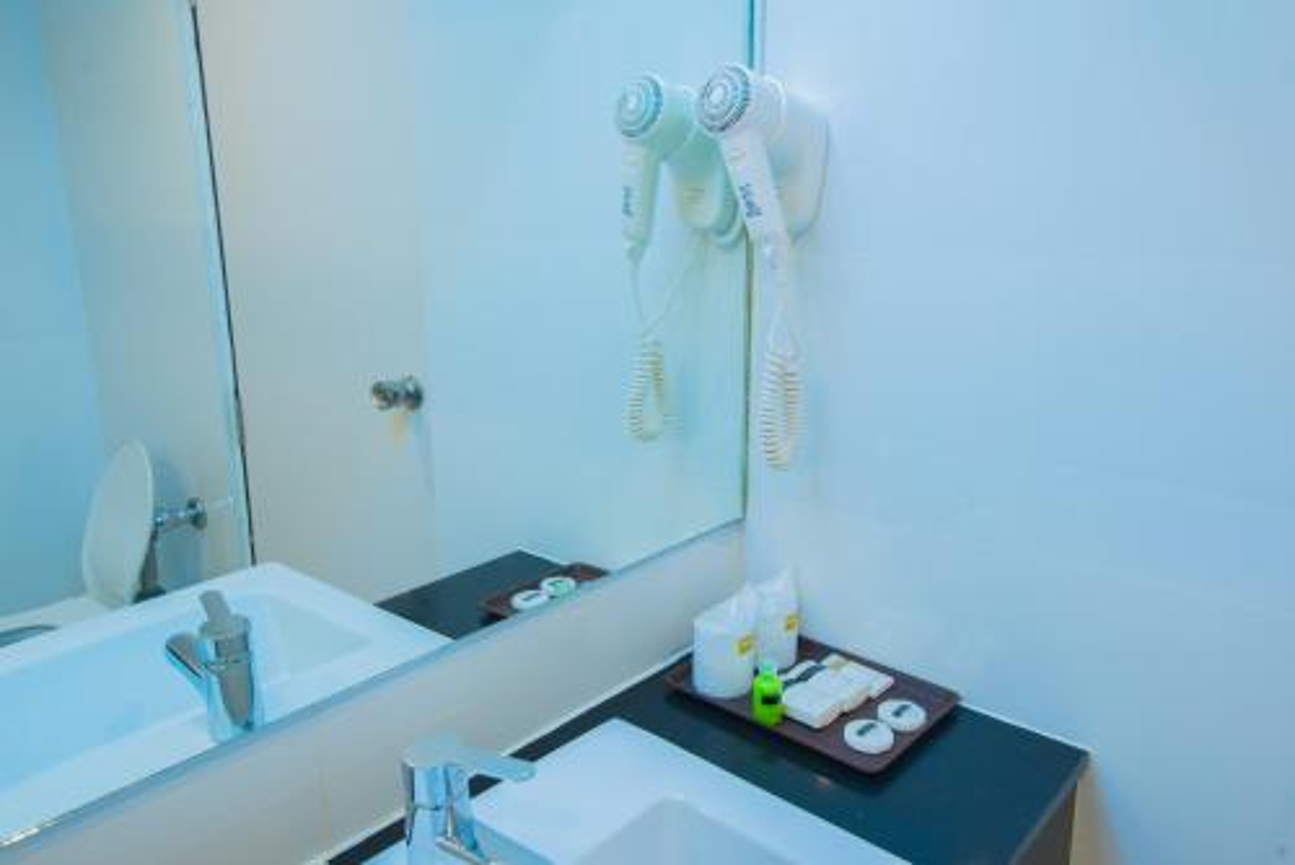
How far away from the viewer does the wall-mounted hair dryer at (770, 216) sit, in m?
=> I'd say 1.213 m.
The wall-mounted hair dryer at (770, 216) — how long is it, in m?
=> Looks like 0.460 m.
